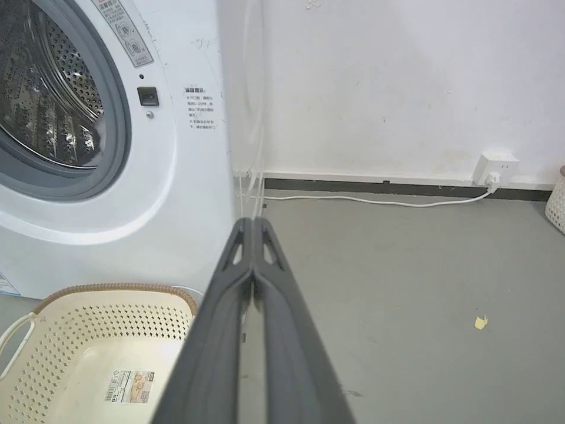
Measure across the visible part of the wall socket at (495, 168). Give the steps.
Real size ≈ 11.2 cm
Edges: (476, 168), (517, 169)
Size in pixels = √((517 − 476)² + (169 − 168)²) = 41 px
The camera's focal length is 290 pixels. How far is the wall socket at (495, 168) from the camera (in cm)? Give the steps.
Distance from the camera = focal length × real size / size in pixels = 290 × 11.2 / 41 = 79.2 cm
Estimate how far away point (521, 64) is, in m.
0.69
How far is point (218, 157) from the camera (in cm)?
35.4
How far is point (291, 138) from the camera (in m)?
0.88
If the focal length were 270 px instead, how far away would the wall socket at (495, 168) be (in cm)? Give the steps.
Distance from the camera = focal length × real size / size in pixels = 270 × 11.2 / 41 = 73.8 cm
